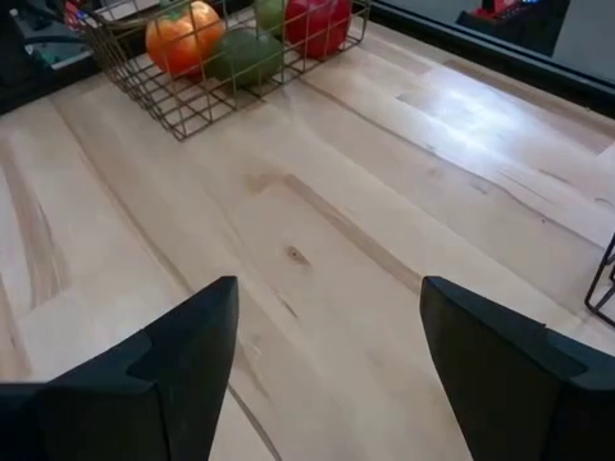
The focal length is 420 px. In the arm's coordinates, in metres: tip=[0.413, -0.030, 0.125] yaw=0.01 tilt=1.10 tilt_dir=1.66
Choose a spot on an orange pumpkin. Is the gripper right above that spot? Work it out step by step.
Orange pumpkin: pixel (181, 39)
Spot straight below the gripper: (361, 442)
Error right in the picture ≈ -0.140 m
Error up in the picture ≈ 0.351 m
Picture right, in the arm's axes = (cos(yaw), sin(yaw)) = (cos(0.01), sin(0.01)) = (1.000, 0.010)
Picture up, in the arm's axes = (-sin(yaw), cos(yaw)) = (-0.010, 1.000)
Move = error right × picture right + error up × picture up = -0.140 × (1.000, 0.010) + 0.351 × (-0.010, 1.000) = (-0.144, 0.350) m
Goal = tip + move = (0.413, -0.030) + (-0.144, 0.350) = (0.269, 0.320) m
Distance to move = √((-0.144)² + 0.350²) = 0.378 m
Lined up (within 0.02 m)? 0.378 ≥ 0.02, so no
